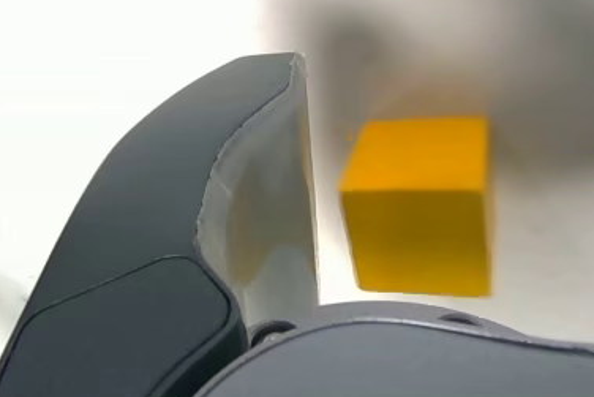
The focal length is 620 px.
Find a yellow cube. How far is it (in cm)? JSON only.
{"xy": [422, 204], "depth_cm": 17.0}
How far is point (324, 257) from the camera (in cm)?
24.5
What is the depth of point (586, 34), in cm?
17.4
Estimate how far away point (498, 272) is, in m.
0.23
